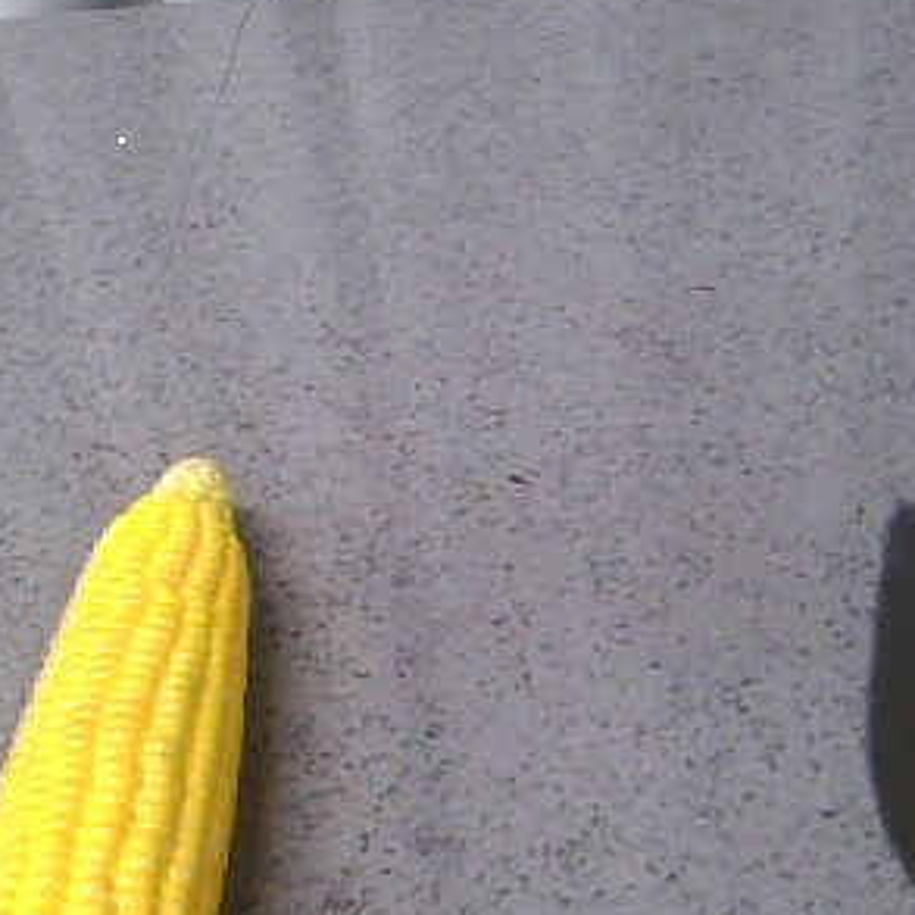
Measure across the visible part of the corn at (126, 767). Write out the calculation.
Actual size: about 4.8 cm
Opposite edges: (10, 747), (238, 787)
Apparent size = sqrt((238 - 10)^2 + (787 - 747)^2) = 231 px
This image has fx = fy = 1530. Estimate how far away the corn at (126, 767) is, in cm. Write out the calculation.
Depth = focal length * actual size / apparent size = 1530 * 4.8 / 231 = 31.8 cm
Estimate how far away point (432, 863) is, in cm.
33.0
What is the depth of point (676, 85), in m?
0.605
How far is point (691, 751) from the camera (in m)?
0.344
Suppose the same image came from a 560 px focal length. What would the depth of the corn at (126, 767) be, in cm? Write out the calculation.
Depth = focal length * actual size / apparent size = 560 * 4.8 / 231 = 11.6 cm
